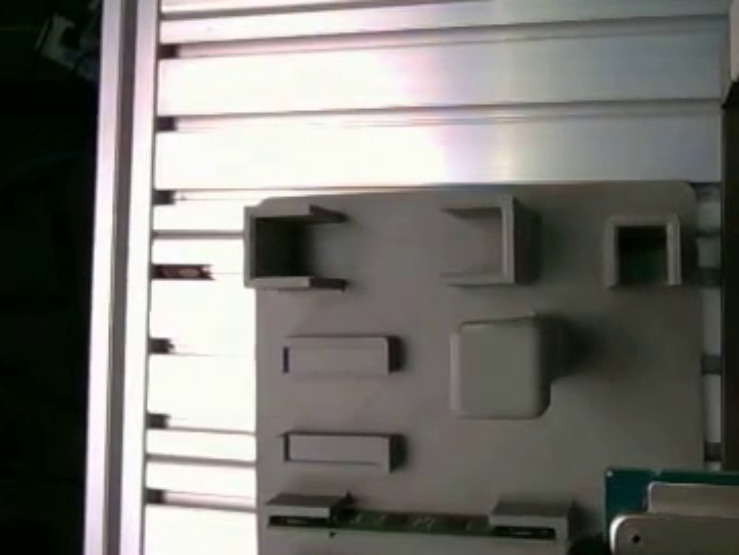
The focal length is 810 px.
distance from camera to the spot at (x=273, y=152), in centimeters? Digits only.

40.5

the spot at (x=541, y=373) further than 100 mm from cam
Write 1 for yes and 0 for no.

1

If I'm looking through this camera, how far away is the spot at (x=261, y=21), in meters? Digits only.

0.410

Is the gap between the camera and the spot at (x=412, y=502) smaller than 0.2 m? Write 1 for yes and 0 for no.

0

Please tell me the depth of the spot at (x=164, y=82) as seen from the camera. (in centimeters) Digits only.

42.5

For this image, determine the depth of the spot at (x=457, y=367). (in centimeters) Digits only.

24.1

